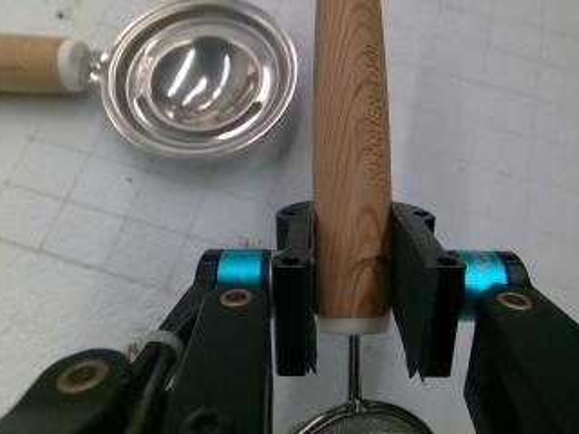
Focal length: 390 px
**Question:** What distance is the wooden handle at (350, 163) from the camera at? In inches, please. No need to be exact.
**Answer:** 3 in

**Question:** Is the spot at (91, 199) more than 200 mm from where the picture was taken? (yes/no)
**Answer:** no

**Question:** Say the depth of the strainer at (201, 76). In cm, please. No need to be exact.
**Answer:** 15 cm

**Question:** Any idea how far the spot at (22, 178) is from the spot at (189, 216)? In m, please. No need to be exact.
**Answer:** 0.06 m

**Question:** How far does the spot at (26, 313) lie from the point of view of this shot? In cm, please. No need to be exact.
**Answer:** 14 cm

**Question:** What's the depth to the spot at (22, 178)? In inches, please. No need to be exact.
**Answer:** 6 in

